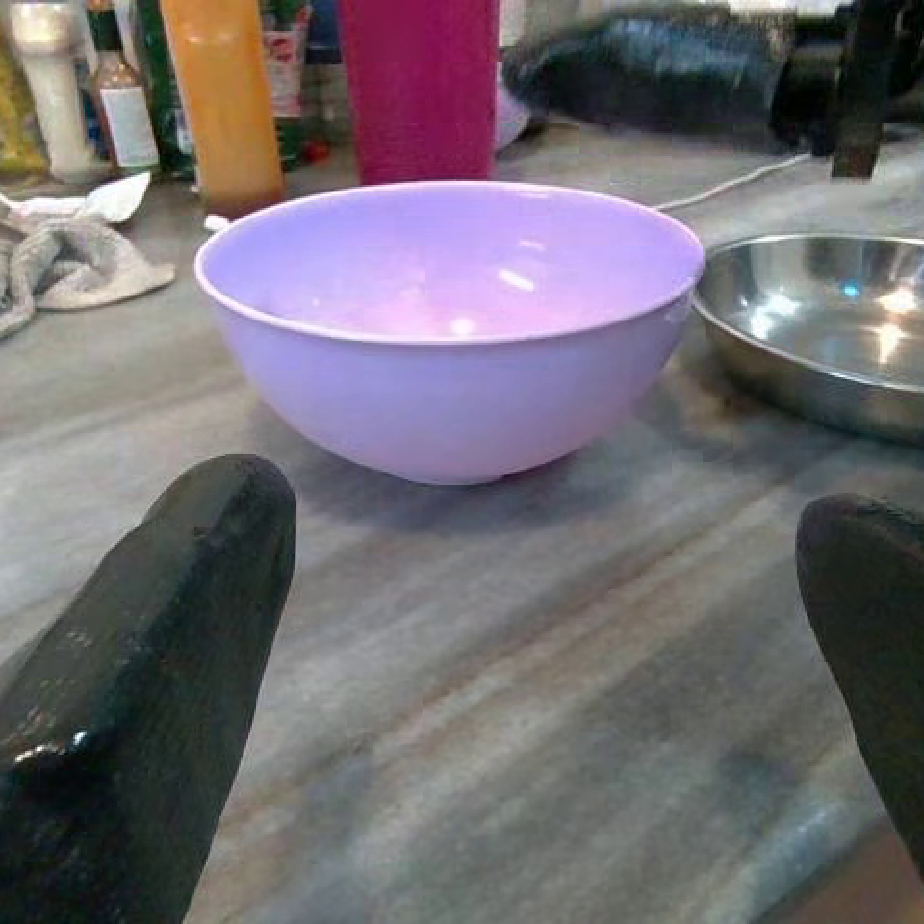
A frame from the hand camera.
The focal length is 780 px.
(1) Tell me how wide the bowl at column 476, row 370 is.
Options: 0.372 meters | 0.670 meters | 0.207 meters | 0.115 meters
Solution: 0.115 meters
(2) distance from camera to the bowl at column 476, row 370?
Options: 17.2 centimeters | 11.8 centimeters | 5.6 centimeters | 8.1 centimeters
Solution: 17.2 centimeters
